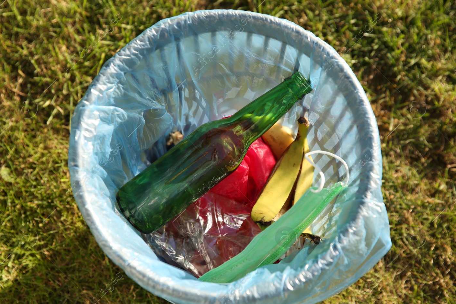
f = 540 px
how long the green face mask is?
164 millimeters

How wide is the green glass bottle where the fingers would close on it?
56 millimeters

Estimate the actual length of the green glass bottle.
234 millimeters

Looking at this photo, what's the depth of the green face mask?
503 millimeters

